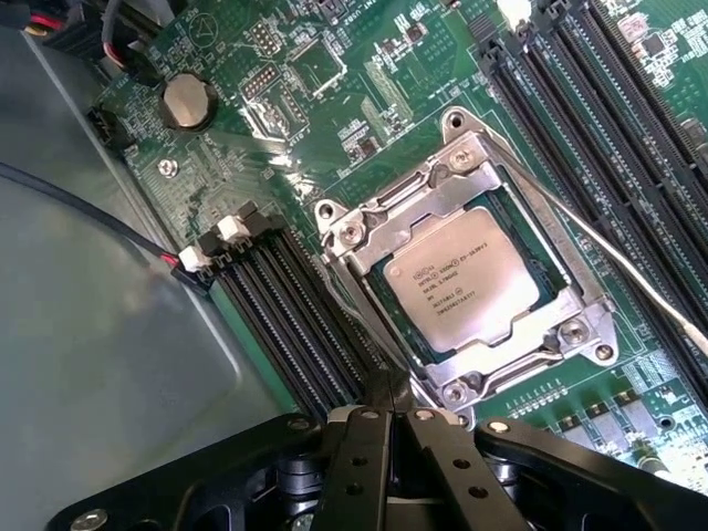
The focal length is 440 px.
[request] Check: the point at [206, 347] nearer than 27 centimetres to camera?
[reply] Yes
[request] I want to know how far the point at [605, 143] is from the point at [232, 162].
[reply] ~134 millimetres
